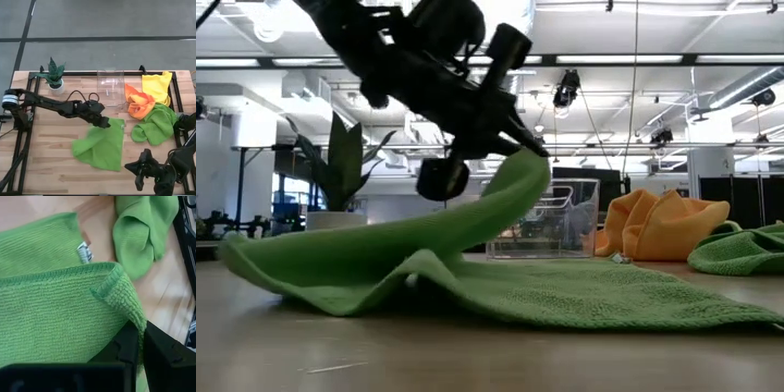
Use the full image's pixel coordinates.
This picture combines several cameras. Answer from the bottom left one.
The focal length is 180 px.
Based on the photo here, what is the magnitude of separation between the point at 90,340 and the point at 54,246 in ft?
0.363

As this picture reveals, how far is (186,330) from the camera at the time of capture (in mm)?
451

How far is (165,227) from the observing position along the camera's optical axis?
348mm

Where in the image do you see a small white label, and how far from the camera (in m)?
(83, 251), 0.211 m

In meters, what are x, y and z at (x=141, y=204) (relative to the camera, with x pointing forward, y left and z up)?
(0.245, -0.062, 0.127)

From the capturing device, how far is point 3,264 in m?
0.154

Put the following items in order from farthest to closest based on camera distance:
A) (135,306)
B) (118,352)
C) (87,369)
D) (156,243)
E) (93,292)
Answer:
(156,243)
(93,292)
(135,306)
(118,352)
(87,369)

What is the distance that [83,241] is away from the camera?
212 millimetres

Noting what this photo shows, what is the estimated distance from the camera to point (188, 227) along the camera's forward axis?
0.403 m

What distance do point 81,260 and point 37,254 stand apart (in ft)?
0.170

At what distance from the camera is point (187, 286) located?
0.465m

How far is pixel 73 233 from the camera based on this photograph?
202mm

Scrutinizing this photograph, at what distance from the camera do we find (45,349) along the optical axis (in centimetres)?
13.2

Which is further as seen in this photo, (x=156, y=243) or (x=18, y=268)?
(x=156, y=243)

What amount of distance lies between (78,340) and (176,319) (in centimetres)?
34.8

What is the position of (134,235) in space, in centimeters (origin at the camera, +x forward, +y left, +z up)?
(24.5, -5.2, 8.4)

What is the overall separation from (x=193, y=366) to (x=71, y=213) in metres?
0.198

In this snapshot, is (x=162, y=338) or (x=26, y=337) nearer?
(x=162, y=338)
